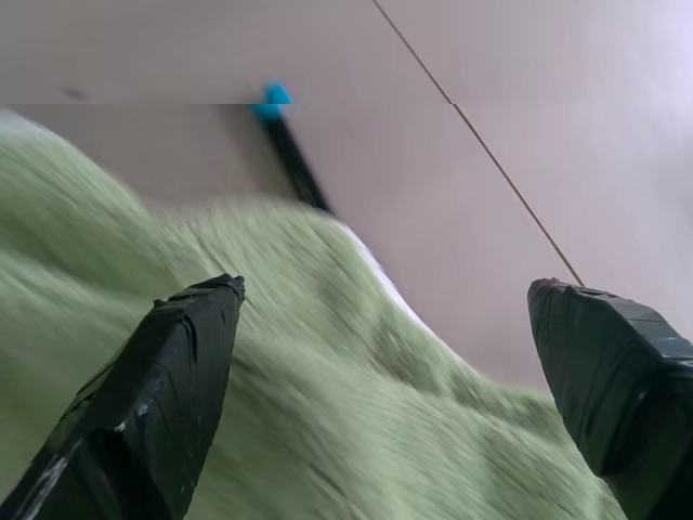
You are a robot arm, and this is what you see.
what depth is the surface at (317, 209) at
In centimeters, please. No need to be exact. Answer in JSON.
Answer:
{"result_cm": 19}
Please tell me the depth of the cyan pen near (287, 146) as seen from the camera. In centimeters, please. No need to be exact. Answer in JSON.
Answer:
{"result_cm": 20}
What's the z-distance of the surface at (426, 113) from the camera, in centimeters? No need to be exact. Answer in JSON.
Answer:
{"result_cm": 23}
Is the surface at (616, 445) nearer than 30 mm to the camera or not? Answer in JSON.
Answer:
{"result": false}
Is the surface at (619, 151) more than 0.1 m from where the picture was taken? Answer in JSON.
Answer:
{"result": true}
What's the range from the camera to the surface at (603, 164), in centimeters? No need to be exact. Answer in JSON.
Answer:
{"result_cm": 26}
